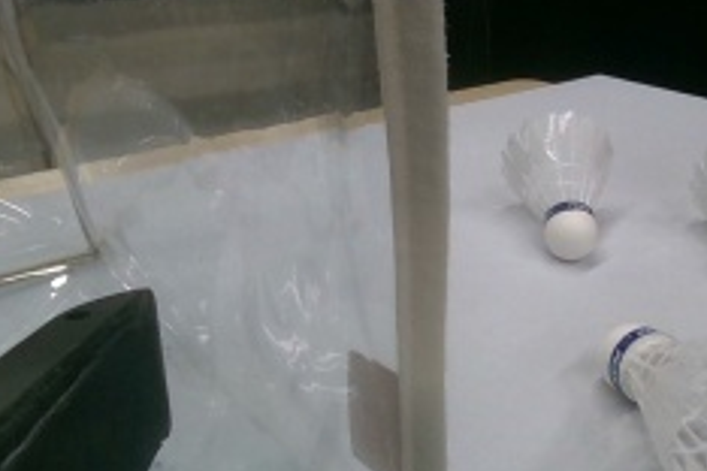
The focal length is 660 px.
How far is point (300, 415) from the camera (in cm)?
22.2
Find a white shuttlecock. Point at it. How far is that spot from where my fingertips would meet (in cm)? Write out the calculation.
Where the fingertips would meet: pixel (468, 309), depth ~ 11.2 cm
White shuttlecock: pixel (557, 158), depth ~ 34.2 cm
Ahead = object depth - fingertip depth = 34.2 - 11.2 = 23.0 cm
Right of the fingertips ~ 6.9 cm
Down from the fingertips ~ -6.5 cm
Total distance = sqrt(ahead**2 + right**2 + down**2) = sqrt(23.0**2 + 6.9**2 + (-6.5)**2) = 24.9 cm
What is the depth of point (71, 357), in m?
0.07
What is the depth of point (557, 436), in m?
0.22
